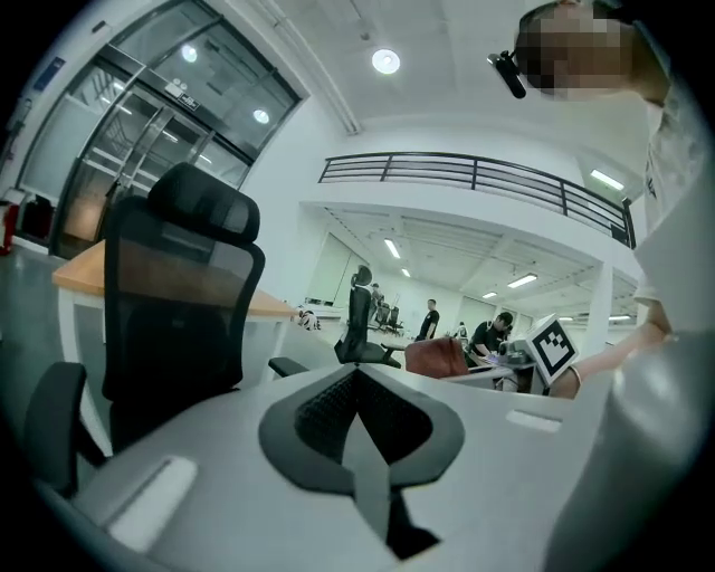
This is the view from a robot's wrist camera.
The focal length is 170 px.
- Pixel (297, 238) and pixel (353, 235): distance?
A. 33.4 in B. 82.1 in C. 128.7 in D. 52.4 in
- B. 82.1 in
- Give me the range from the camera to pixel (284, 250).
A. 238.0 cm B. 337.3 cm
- B. 337.3 cm
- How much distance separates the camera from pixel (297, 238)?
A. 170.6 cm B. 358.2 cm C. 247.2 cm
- B. 358.2 cm
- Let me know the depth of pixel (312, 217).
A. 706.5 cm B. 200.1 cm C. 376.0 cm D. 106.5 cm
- C. 376.0 cm
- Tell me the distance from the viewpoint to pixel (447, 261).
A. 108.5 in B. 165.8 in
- B. 165.8 in
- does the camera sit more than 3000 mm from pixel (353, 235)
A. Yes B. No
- A. Yes
